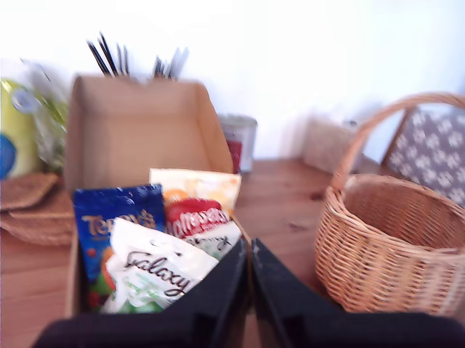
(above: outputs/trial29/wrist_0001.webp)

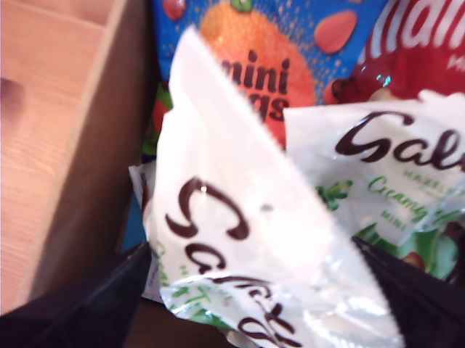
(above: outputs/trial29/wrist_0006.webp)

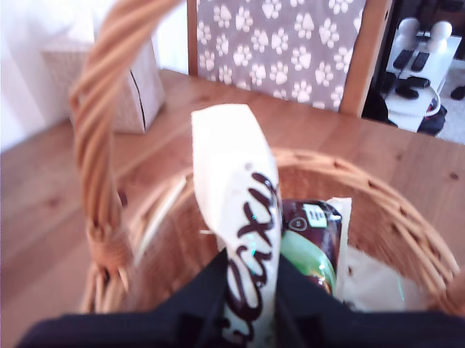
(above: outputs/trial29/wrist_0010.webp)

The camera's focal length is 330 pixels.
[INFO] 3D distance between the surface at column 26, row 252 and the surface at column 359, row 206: 29.6 cm
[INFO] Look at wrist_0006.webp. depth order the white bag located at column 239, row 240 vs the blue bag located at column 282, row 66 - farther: the blue bag
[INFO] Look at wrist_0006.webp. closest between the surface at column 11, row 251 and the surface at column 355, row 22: the surface at column 355, row 22
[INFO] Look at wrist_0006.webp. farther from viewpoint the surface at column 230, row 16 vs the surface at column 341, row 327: the surface at column 230, row 16
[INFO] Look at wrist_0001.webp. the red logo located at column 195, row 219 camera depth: 43.0 cm
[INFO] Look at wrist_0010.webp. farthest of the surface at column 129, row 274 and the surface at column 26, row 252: the surface at column 26, row 252
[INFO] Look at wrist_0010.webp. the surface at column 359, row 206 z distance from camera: 21.7 cm
